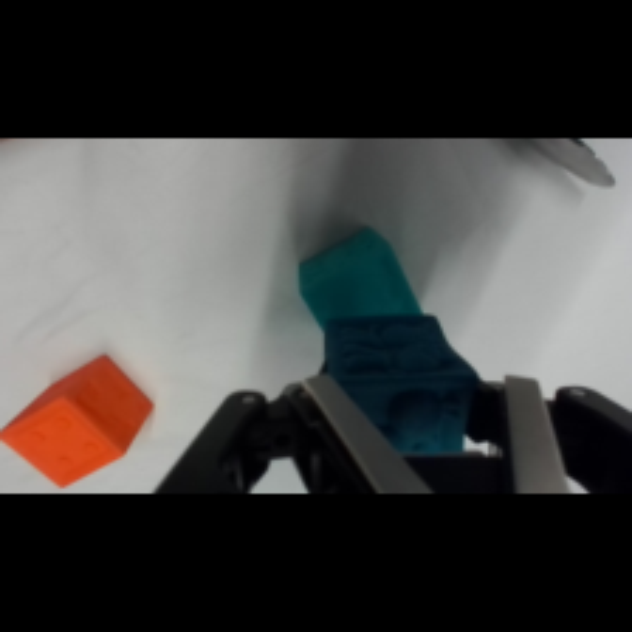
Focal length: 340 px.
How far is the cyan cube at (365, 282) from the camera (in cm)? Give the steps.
Actual span ≈ 5.3 cm
Edges: (312, 309), (400, 265)
Span in the image = √((400 - 312)² + (309 - 265)²) = 98 px
Depth = focal length × actual span / span in the image = 340 × 5.3 / 98 = 18.4 cm
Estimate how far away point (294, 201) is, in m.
0.213
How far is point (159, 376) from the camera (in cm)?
25.5
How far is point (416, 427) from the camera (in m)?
0.125
